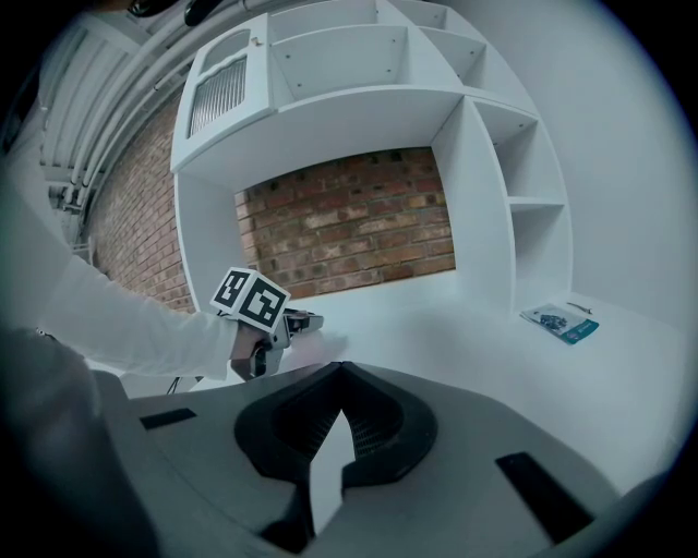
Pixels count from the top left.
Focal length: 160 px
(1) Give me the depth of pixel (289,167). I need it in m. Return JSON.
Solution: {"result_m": 0.436}
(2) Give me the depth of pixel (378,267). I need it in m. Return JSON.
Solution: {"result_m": 0.567}
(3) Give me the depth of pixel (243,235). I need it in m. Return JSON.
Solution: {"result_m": 0.572}
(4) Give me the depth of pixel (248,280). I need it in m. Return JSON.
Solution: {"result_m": 0.189}
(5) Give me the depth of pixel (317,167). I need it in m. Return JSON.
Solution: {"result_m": 0.513}
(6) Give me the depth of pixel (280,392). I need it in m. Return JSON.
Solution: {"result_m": 0.065}
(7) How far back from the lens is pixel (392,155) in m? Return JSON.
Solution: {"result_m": 0.492}
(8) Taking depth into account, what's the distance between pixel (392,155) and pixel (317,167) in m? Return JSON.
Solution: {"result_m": 0.265}
